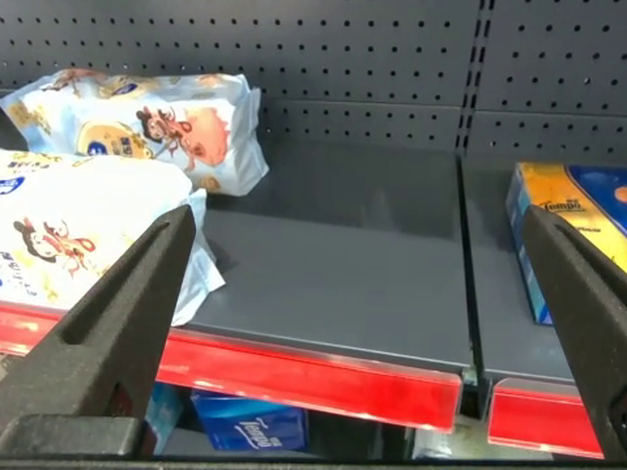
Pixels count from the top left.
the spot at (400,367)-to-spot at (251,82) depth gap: 223 millimetres.
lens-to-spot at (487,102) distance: 462 millimetres.
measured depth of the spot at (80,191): 270 millimetres.
